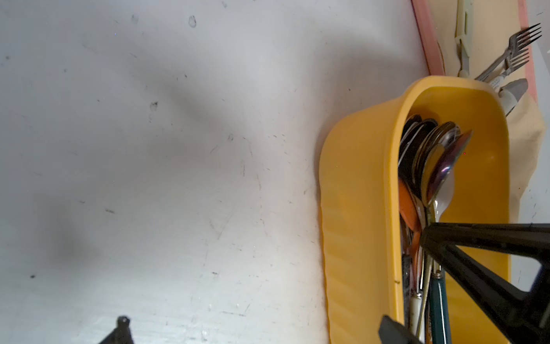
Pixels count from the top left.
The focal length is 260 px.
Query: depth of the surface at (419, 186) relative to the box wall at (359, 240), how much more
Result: 5cm
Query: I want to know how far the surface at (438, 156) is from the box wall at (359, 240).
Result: 10cm
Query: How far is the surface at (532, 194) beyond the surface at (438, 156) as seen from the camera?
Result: 30cm
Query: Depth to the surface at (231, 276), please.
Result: 15cm
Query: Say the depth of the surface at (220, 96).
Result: 15cm
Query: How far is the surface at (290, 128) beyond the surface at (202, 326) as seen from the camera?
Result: 4cm
